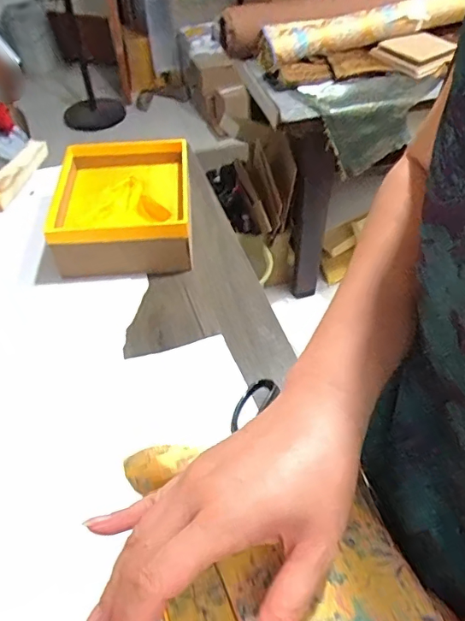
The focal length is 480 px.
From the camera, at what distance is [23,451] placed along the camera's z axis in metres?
0.611

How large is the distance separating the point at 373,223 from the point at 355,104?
99.3 cm

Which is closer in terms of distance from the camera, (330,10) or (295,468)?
(295,468)

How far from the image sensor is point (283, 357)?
2.139 feet

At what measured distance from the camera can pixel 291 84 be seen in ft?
4.032

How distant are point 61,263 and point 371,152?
85.4cm

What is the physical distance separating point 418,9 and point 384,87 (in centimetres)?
34.1

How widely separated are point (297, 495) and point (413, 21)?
152.9cm

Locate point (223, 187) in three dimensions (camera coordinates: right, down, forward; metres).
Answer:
(-0.033, -0.450, 1.756)

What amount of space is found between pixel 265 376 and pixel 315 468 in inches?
16.04

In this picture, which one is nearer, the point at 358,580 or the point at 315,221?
the point at 358,580

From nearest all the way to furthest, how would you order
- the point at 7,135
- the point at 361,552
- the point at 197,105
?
the point at 361,552 → the point at 7,135 → the point at 197,105

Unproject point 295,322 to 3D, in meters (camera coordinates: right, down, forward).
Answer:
(0.225, 0.041, 1.717)

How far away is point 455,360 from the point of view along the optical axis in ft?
0.771

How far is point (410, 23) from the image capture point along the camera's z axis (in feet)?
4.450

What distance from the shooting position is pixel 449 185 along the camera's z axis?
22.7cm

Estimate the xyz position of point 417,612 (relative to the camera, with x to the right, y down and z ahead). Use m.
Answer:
(0.093, 0.151, 0.240)

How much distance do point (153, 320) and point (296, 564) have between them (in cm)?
50.9

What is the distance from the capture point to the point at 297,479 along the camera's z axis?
22.6 centimetres

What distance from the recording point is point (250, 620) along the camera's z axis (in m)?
0.242

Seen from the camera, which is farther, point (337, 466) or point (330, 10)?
point (330, 10)

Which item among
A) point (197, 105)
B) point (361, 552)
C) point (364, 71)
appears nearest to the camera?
point (361, 552)

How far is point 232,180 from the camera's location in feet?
5.858
